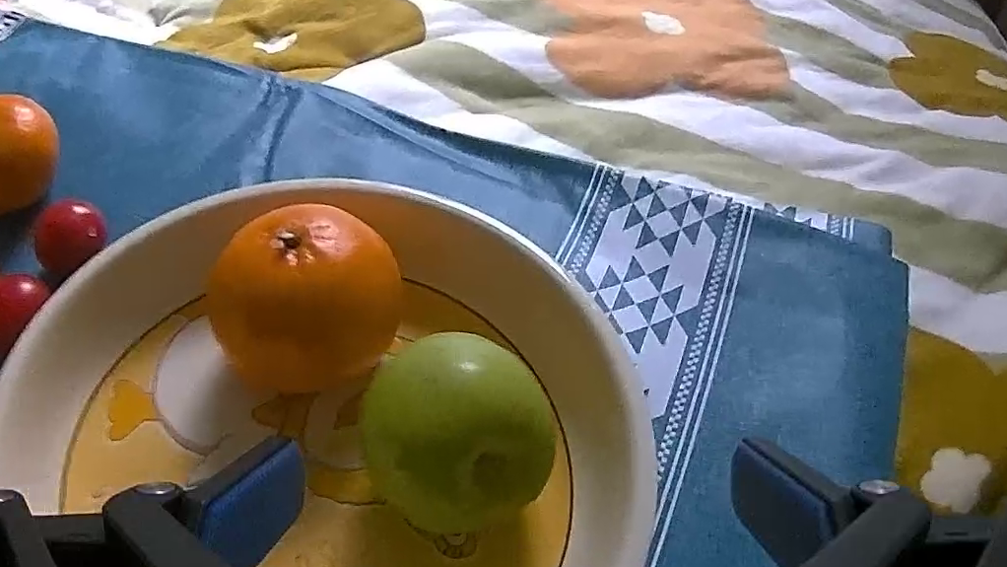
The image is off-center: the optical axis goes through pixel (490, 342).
Question: The camera defines the axes x forward, y left, z up. What's the position of the green apple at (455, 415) relative to it in m?
Answer: (0.179, 0.014, -0.035)

